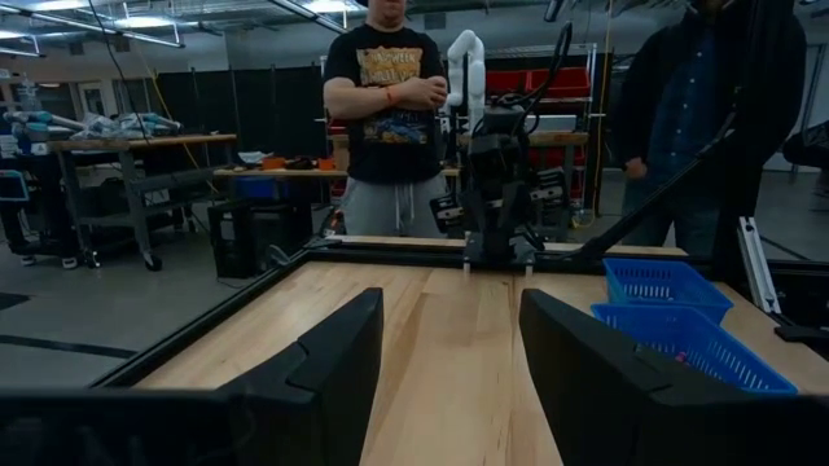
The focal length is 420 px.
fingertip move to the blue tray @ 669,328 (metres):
right by 0.267, then down by 0.197, then forward by 0.302
